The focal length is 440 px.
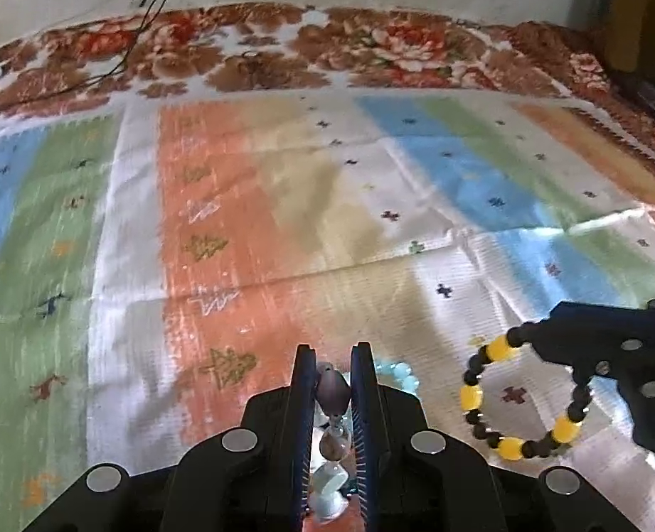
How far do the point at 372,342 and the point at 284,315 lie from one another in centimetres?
7.3

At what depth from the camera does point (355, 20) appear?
2.967 feet

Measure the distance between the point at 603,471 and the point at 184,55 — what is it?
0.92 metres

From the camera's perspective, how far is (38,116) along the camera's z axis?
1.931 ft

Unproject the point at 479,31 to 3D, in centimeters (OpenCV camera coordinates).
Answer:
(40.0, -61.5, 98.2)

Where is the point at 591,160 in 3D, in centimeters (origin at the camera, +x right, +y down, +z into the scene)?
(46.6, -18.4, 65.6)

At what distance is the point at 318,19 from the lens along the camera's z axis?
2.904ft

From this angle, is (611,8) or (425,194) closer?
(425,194)

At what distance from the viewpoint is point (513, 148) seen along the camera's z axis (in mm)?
640

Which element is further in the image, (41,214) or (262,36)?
(262,36)

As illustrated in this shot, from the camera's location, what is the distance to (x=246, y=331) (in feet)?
1.09

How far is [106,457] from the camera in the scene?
9.16 inches

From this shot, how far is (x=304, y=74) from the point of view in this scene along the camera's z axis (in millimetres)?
770

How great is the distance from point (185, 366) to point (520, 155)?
1.888 feet

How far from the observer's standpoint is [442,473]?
6.9 centimetres

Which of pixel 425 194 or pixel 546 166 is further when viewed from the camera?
pixel 546 166

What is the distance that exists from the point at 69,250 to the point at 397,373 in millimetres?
321
